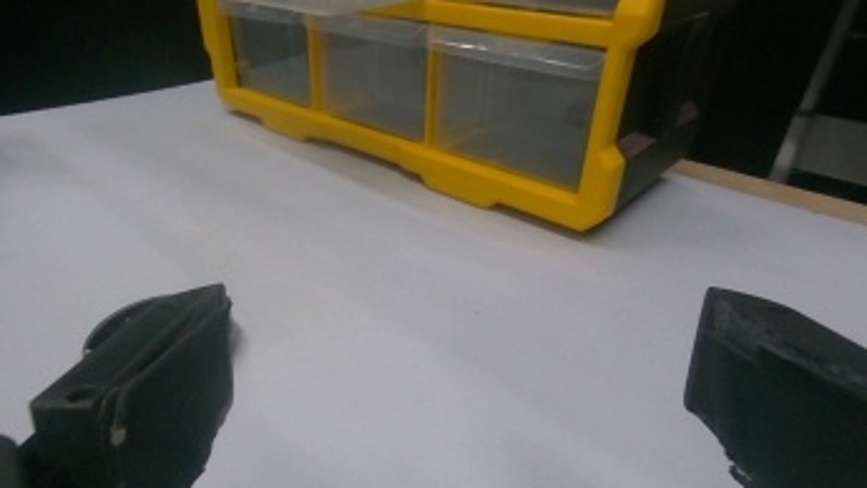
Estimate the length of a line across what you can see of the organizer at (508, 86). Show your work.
Real size ≈ 39.4 cm
Opposite edges: (229, 106), (694, 106)
Size in pixels = 694 − 229 = 465 px
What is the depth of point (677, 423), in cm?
21.0
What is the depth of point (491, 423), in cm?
20.9
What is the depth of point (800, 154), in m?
1.347
